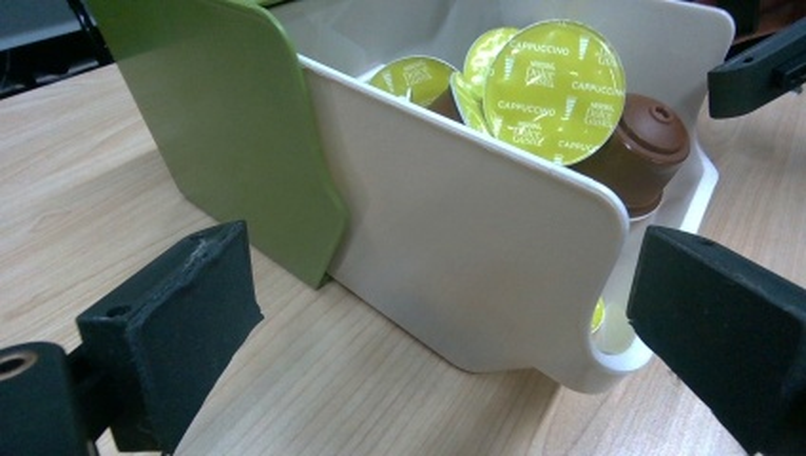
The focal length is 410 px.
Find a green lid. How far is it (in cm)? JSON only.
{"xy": [556, 90], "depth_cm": 15.7}
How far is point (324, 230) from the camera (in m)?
0.16
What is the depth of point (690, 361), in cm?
7.0
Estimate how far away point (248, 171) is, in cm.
17.4
